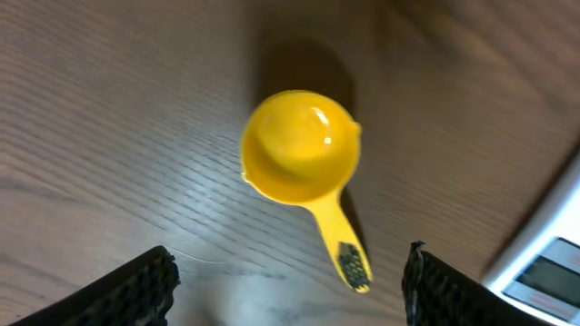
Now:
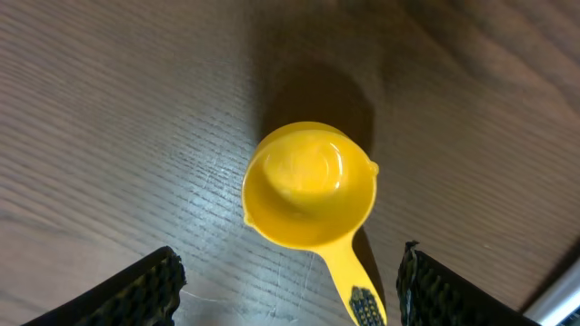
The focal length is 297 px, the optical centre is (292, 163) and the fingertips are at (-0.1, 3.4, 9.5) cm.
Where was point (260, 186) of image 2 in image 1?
[255, 149]
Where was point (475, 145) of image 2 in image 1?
[444, 114]
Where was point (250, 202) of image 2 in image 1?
[247, 161]
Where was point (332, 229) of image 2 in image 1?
[320, 186]
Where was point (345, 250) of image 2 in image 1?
[331, 205]
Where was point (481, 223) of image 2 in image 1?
[449, 184]
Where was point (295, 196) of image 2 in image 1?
[287, 160]
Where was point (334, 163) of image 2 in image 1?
[321, 128]
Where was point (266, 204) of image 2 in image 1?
[261, 166]
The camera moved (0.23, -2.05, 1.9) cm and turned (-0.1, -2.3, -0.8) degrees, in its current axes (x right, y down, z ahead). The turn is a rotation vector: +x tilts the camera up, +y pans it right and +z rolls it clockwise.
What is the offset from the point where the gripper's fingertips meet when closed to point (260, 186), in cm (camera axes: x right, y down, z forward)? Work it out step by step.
Match in image 1: (255, 149)
Lens distortion: small
With the camera's turn undone = (255, 149) rotated by (0.1, 2.3, 0.8) degrees = (267, 148)
Shift in y = 148 - 186 = -38 px
Pixels from centre = 148 - 163 = -15 px
Depth = (focal length · move down - pixels from centre · move ahead) / shift = (297 · (-2.05) - (-15) · 1.9) / (-38) = (-608.85 - (-28.5)) / (-38) = -580.35 / (-38) = 15.3 cm
Right of the camera = (x - centre x) · depth / focal length = (260 - 292) · 15.3 / 297 = -1.6 cm
Down from the camera = (y - centre y) · depth / focal length = (186 - 163) · 15.3 / 297 = 1.2 cm
Offset = (right, down, depth) - fingertips = (-1.6, 1.2, 15.3) - (-0.1, 3.4, 9.5) = (-1.5, -2.2, 5.8) cm
Would closing now pinch that exact spot? no
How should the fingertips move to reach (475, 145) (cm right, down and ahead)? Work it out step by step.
Match in image 1: (444, 114)
Lens distortion: small
With the camera's turn undone = (444, 114) rotated by (0.1, 2.3, 0.8) degrees = (460, 115)
Shift in y = 115 - 145 = -30 px
Pixels from centre = 115 - 163 = -48 px
Depth = (focal length · move down - pixels from centre · move ahead) / shift = (297 · (-2.05) - (-48) · 1.9) / (-30) = (-608.85 - (-91.2)) / (-30) = -517.65 / (-30) = 17.3 cm
Right of the camera = (x - centre x) · depth / focal length = (475 - 292) · 17.3 / 297 = 10.7 cm
Down from the camera = (y - centre y) · depth / focal length = (145 - 163) · 17.3 / 297 = -1.0 cm
Offset = (right, down, depth) - fingertips = (10.7, -1.0, 17.3) - (-0.1, 3.4, 9.5) = (10.8, -4.4, 7.8) cm
Would closing now pinch that exact spot? no
